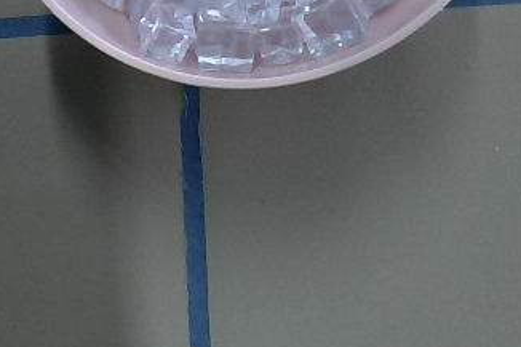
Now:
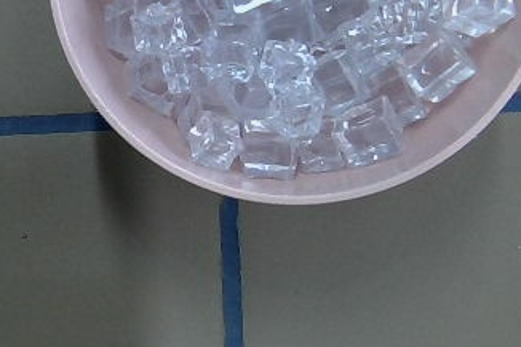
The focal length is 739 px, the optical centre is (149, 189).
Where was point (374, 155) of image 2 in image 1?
[339, 43]
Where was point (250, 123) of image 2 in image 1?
[205, 13]
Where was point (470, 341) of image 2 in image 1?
[444, 249]
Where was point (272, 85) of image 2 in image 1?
out of view
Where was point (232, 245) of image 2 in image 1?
[194, 153]
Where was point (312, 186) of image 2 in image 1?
[271, 74]
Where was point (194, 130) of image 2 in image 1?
[144, 19]
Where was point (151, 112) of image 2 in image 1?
[101, 6]
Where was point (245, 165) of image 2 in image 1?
[199, 59]
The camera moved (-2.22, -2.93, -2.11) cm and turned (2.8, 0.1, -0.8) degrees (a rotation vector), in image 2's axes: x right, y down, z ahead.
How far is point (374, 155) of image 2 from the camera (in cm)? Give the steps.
Same point in image 1: (339, 43)
Lens distortion: small
With the camera's turn undone = (339, 43) rotated by (-2.8, -0.1, 0.8) degrees = (338, 83)
Disparity in y = 83 − 155 = -72 px
Pixels from centre = 83 − 189 = -106 px
Depth = (focal length × move down − pixels from centre × move ahead) / disparity = (739 × (-2.93) − (-106) × (-2.11)) / (-72) = (-2165.27 − 223.66) / (-72) = -2388.93 / (-72) = 33.2 cm
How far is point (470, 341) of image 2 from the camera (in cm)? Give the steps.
Same point in image 1: (444, 249)
Lens distortion: small
With the camera's turn undone = (444, 249) rotated by (-2.8, -0.1, 0.8) degrees = (443, 290)
Disparity in y = 290 − 341 = -51 px
Pixels from centre = 290 − 189 = 101 px
Depth = (focal length × move down − pixels from centre × move ahead) / disparity = (739 × (-2.93) − 101 × (-2.11)) / (-51) = (-2165.27 − (-213.11)) / (-51) = -1952.16 / (-51) = 38.3 cm
